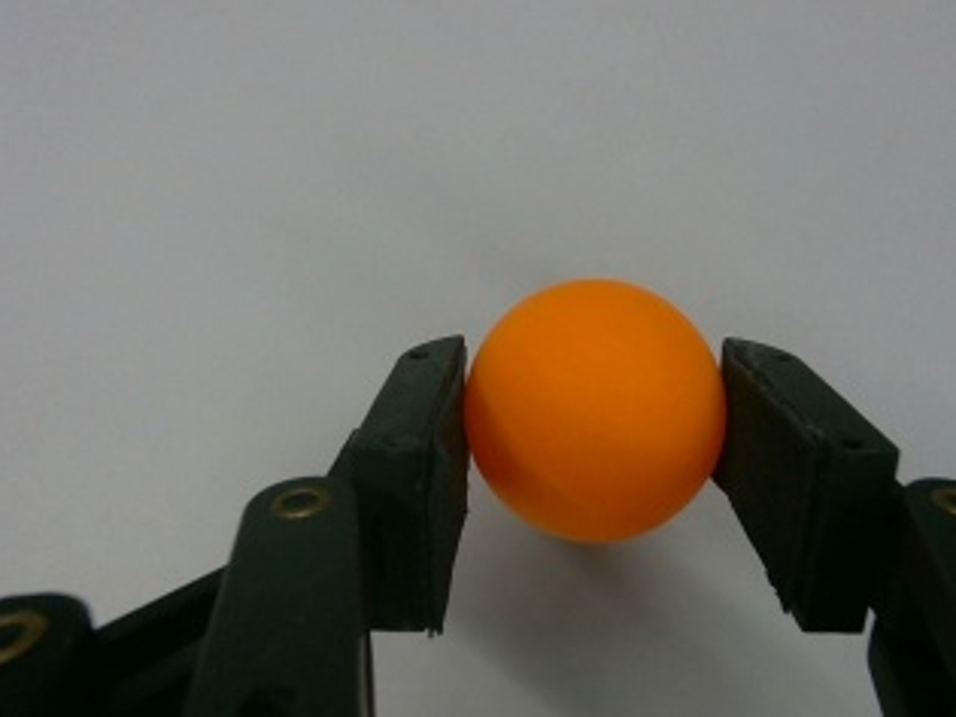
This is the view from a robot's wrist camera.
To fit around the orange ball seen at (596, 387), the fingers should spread 1.4 inches.
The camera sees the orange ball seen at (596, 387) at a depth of 3.3 inches.
